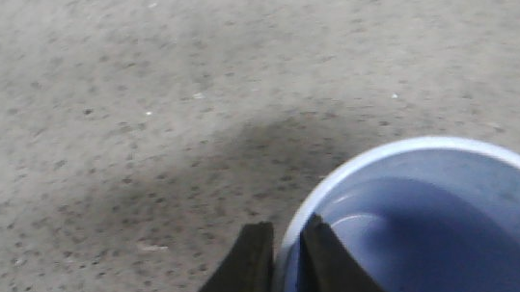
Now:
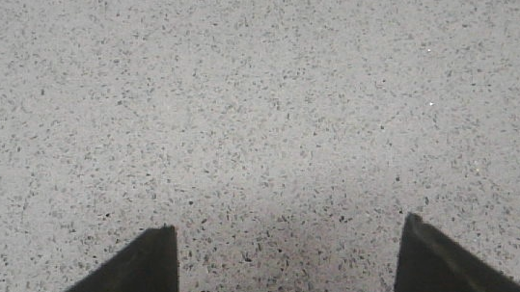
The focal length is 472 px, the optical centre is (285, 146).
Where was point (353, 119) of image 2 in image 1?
out of view
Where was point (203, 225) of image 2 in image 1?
out of view
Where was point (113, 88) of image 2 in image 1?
out of view
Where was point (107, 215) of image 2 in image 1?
out of view
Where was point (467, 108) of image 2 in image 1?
out of view
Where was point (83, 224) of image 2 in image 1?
out of view
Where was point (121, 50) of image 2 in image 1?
out of view
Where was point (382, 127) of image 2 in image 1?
out of view
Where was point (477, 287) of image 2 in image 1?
on the gripper
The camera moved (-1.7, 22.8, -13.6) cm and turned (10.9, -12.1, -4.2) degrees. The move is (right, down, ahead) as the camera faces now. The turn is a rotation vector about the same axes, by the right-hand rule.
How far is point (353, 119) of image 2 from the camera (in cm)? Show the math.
Same point in image 1: out of view, so can't triangulate
Estimated depth: about 28.9 cm
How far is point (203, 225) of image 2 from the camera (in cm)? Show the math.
Same point in image 1: out of view, so can't triangulate
Estimated depth: about 26.6 cm
